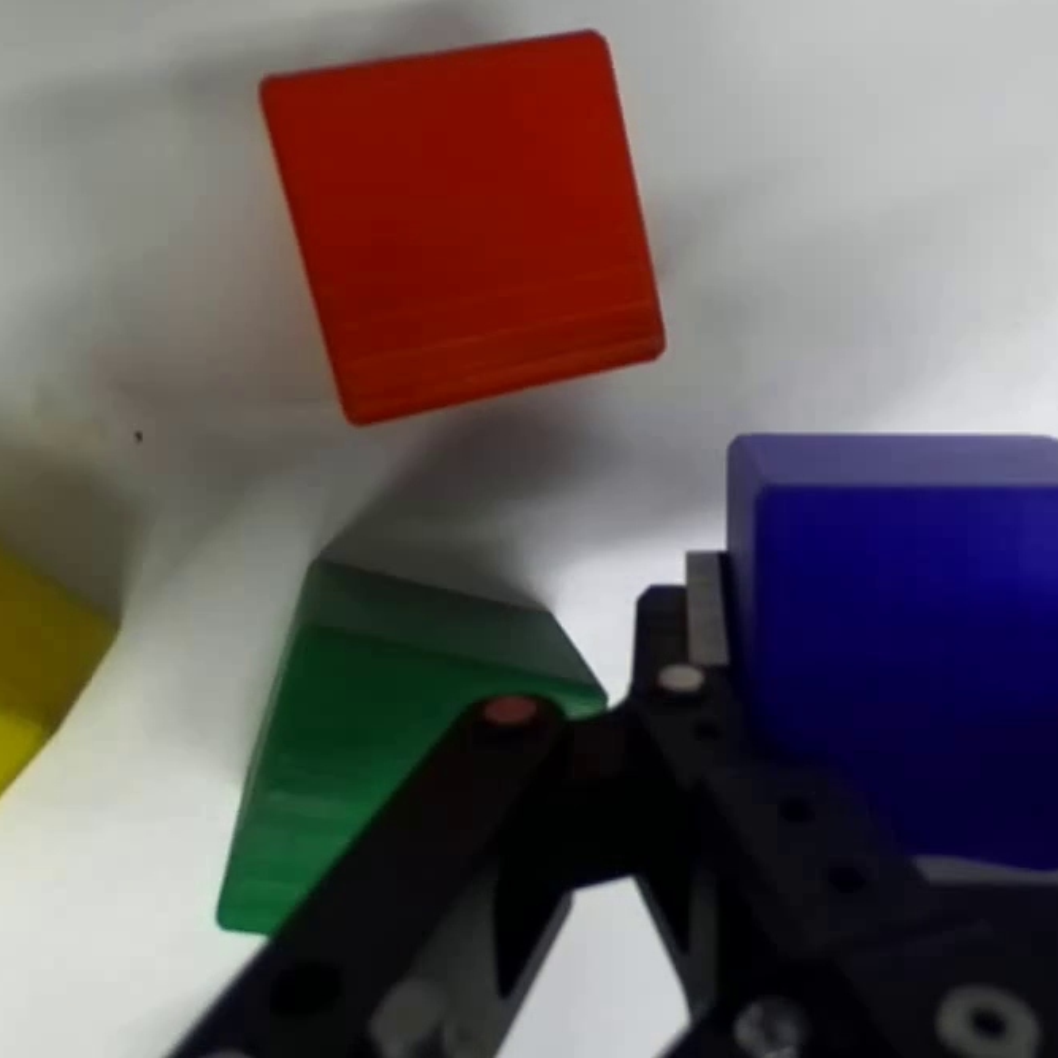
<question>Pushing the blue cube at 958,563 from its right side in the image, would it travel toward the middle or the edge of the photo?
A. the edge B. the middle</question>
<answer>B.</answer>
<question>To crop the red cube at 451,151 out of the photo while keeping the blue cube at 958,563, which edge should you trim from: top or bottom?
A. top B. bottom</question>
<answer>A.</answer>
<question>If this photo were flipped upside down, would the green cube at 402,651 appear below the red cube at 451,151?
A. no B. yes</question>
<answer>A.</answer>
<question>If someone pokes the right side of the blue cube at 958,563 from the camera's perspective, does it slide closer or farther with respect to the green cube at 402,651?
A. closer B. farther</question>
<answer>A.</answer>
